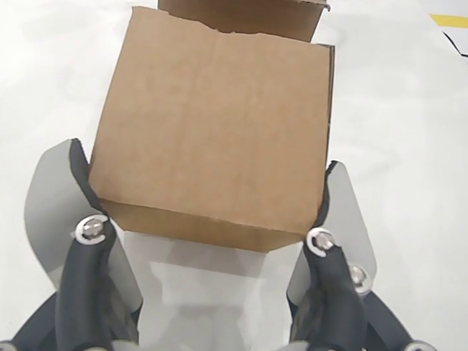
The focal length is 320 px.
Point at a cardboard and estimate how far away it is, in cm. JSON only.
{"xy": [214, 133], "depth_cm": 11.2}
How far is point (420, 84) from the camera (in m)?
0.28
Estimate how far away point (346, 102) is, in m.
0.26
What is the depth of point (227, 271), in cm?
16.7
